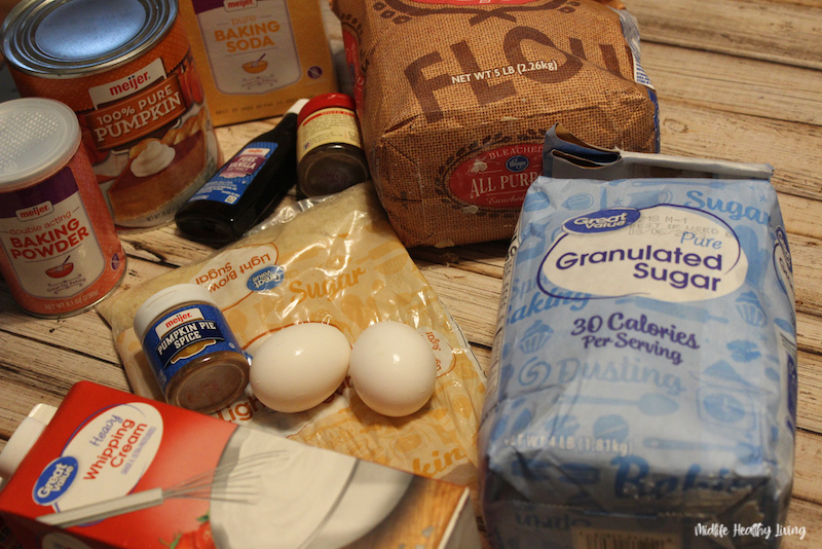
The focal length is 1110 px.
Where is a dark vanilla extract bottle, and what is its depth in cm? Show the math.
Position in the image: (245, 186)
Endpoints: (192, 240), (306, 100)
Size in pixels = √((306 − 192)² + (240 − 100)²) = 181 px
Actual size ≈ 11.0 cm
Distance from the camera = focal length × actual size / size in pixels = 1110 × 11.0 / 181 = 67.5 cm
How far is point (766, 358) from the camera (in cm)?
46.8
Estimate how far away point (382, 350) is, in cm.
54.6
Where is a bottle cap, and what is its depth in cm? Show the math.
Position in the image: (166, 303)
Endpoints: (135, 321), (202, 287)
Size in pixels = √((202 − 135)² + (321 − 287)²) = 75 px
Actual size ≈ 3.9 cm
Distance from the camera = focal length × actual size / size in pixels = 1110 × 3.9 / 75 = 57.7 cm
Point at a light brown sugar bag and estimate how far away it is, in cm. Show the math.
Position in the image: (339, 295)
Endpoints: (200, 261), (478, 415)
Size in pixels = √((478 − 200)² + (415 − 261)²) = 318 px
Actual size ≈ 17.7 cm
Distance from the camera = focal length × actual size / size in pixels = 1110 × 17.7 / 318 = 61.8 cm
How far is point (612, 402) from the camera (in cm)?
45.9
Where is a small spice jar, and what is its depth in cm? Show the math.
Position in the image: (191, 349)
Endpoints: (159, 291), (224, 405)
Size in pixels = √((224 − 159)² + (405 − 291)²) = 131 px
Actual size ≈ 6.6 cm
Distance from the camera = focal length × actual size / size in pixels = 1110 × 6.6 / 131 = 55.9 cm
